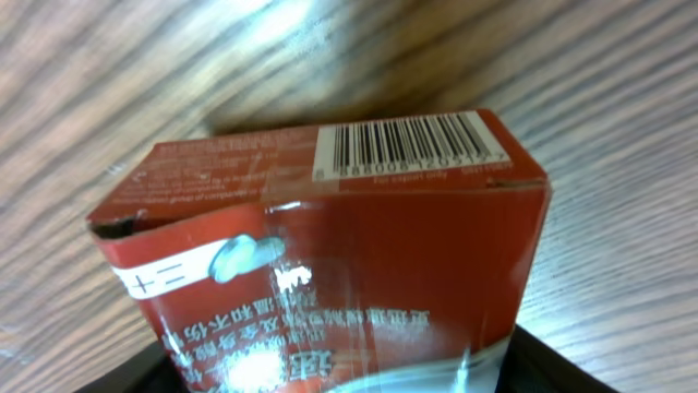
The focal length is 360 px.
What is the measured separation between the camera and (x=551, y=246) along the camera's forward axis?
100 mm

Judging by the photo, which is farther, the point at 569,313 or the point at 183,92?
the point at 569,313

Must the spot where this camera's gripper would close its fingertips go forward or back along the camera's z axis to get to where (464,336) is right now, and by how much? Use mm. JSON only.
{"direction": "back", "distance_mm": 32}

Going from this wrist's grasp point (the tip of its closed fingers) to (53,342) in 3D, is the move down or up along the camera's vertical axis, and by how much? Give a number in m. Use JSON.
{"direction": "down", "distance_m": 0.028}

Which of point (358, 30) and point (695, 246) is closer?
point (358, 30)

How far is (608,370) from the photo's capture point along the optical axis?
13.0 cm

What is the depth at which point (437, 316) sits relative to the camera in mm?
60

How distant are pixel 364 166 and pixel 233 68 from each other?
0.043 metres

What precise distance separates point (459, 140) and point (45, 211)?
122 mm

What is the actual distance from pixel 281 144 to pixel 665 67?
3.15 inches

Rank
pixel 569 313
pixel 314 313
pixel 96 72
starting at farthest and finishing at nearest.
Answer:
pixel 569 313
pixel 96 72
pixel 314 313

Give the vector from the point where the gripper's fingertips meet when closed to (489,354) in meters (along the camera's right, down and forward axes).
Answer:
(0.027, -0.005, -0.030)

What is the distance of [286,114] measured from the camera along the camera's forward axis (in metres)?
0.084

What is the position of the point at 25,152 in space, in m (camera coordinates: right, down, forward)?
(-0.088, -0.012, 0.096)

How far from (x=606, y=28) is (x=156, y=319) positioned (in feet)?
0.327

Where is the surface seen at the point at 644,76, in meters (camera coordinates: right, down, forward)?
(0.063, -0.025, 0.074)

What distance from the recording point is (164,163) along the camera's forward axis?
67mm

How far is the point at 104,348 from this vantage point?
0.488 feet

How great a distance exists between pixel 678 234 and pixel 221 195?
0.117 meters

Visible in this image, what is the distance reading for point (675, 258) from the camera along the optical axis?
9.9 cm

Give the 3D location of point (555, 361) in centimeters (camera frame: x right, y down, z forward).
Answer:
(3.7, 2.9, 6.2)

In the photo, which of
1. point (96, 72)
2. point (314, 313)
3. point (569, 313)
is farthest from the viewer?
point (569, 313)

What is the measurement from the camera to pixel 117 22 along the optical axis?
0.248 ft

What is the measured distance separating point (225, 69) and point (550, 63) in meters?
0.070

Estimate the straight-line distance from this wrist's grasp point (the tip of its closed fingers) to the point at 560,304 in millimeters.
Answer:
71

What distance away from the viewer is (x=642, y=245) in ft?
0.320

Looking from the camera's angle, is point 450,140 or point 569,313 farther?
point 569,313
